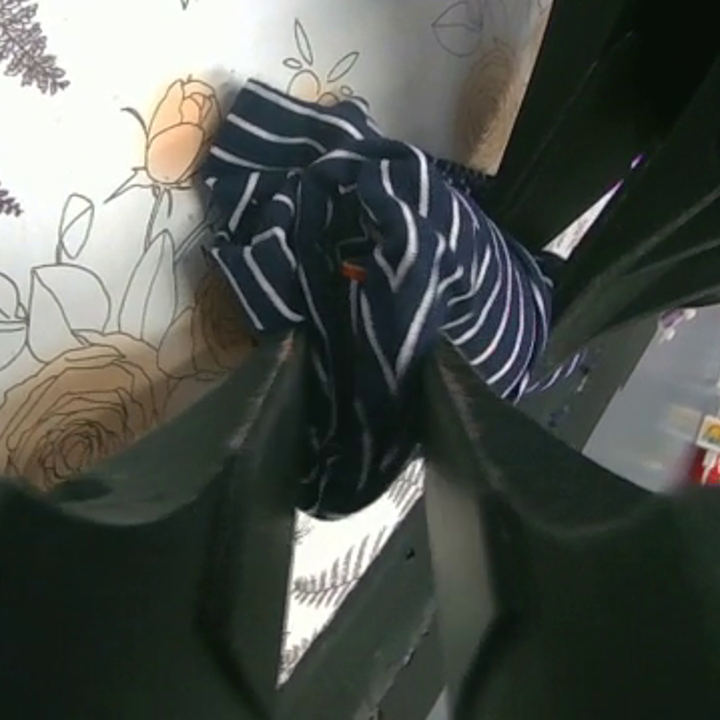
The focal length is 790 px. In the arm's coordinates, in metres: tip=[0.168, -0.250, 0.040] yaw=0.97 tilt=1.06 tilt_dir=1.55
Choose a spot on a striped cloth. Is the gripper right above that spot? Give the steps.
Striped cloth: at (349, 241)
Spot straight below the gripper: (257, 311)
Error right in the picture ≈ -0.005 m, ignoring height (the point only appears right of the landing spot because of the viewpoint)
Error up in the picture ≈ 0.023 m
Picture right, in the arm's axes = (cos(yaw), sin(yaw)) = (cos(0.97), sin(0.97)) = (0.565, 0.825)
Picture up, in the arm's axes = (-sin(yaw), cos(yaw)) = (-0.825, 0.565)
Move = error right × picture right + error up × picture up = -0.005 × (0.565, 0.825) + 0.023 × (-0.825, 0.565) = (-0.022, 0.009) m
Target = tip + move = (0.168, -0.250) + (-0.022, 0.009) = (0.146, -0.241) m
Length of the move = √((-0.022)² + 0.009²) = 0.024 m
Lined up (within 0.02 m)? 0.024 ≥ 0.02, so no
